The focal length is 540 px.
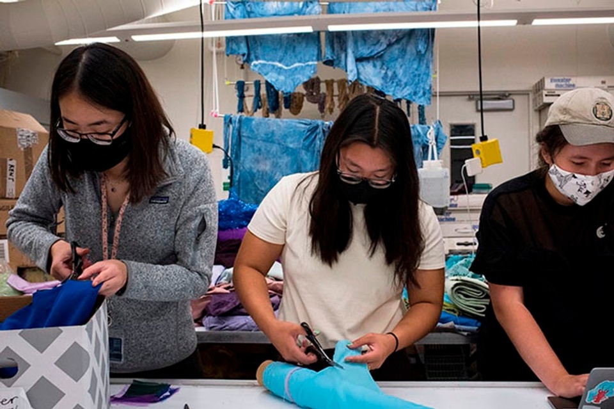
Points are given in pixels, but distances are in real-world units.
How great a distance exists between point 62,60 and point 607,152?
4.18 ft

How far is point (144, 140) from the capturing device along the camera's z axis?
1.20m

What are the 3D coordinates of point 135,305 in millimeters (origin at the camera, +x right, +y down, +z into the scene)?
(-417, 245, 1305)

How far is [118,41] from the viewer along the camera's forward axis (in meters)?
4.62

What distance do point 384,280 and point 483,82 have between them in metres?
4.68

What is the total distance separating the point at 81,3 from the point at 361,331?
3.05 meters

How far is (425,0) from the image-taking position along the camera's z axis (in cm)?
405

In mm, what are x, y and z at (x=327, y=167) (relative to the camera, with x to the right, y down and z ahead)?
(52, -97, 1400)

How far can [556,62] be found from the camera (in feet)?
17.8

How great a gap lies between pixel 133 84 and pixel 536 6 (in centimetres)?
523

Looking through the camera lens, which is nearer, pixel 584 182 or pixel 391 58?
pixel 584 182

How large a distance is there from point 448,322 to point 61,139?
5.51ft

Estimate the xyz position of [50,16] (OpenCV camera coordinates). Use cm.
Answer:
(-166, -122, 349)

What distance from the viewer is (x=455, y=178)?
5.41 m

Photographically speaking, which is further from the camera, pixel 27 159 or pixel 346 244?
pixel 27 159

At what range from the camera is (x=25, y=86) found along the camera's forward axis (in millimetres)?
6137

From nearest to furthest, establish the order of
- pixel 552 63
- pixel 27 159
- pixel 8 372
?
pixel 8 372 → pixel 27 159 → pixel 552 63

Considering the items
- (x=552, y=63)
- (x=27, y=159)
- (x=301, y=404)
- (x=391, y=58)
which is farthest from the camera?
(x=552, y=63)

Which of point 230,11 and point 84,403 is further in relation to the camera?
point 230,11

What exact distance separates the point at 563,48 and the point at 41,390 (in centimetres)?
579

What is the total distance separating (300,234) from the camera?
4.65ft

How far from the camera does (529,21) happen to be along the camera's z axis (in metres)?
3.97

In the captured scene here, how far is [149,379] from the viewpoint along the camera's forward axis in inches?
50.7
